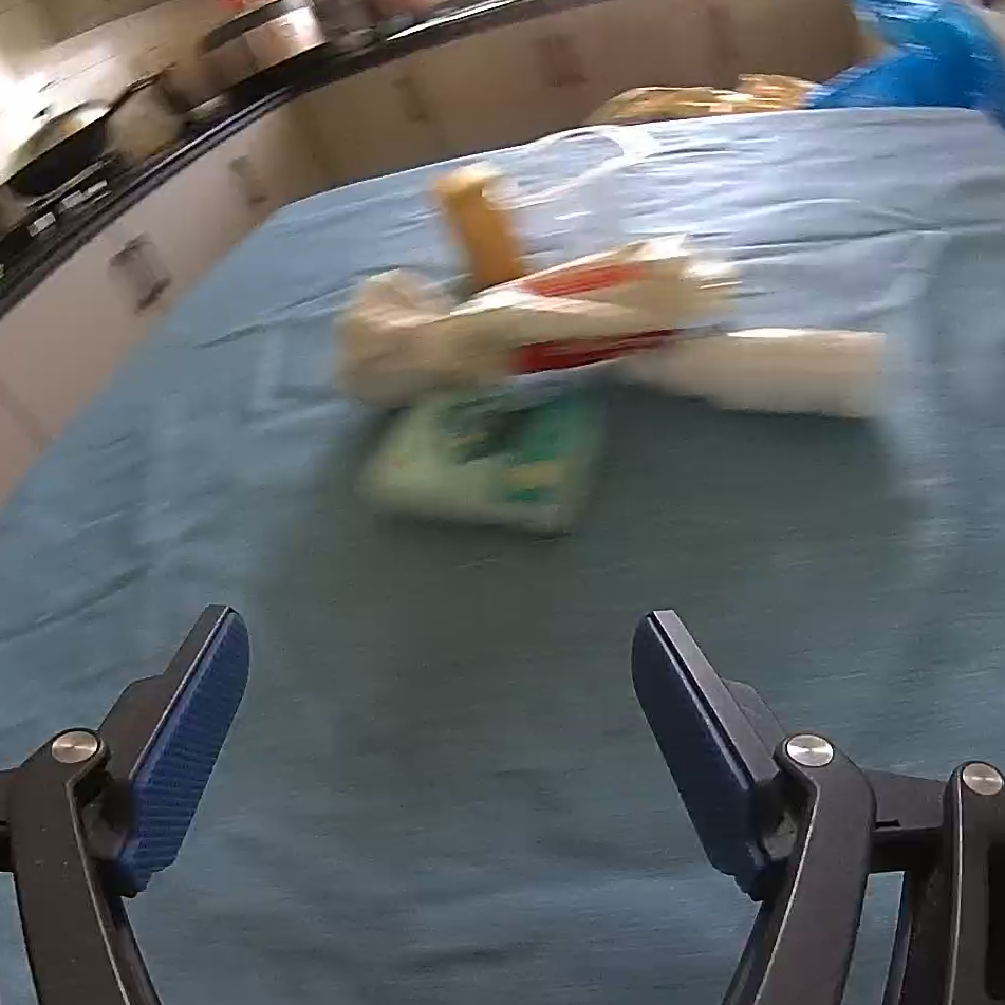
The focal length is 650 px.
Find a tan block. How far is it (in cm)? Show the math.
Pixel: (483, 222)
Edge pixels: (450, 236), (511, 215)
Size in pixels = √((511 - 450)² + (236 - 215)²) = 65 px
Physical size ≈ 3.4 cm
Depth = focal length × physical size / size in pixels = 650 × 3.4 / 65 = 34.0 cm
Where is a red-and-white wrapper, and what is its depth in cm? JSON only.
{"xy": [589, 306], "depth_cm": 23.0}
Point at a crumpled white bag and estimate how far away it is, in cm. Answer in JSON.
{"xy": [388, 338], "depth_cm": 26.3}
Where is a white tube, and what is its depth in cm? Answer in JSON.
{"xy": [768, 370], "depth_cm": 20.7}
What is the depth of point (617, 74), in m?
1.289
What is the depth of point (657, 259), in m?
0.229
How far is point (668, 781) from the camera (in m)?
0.141
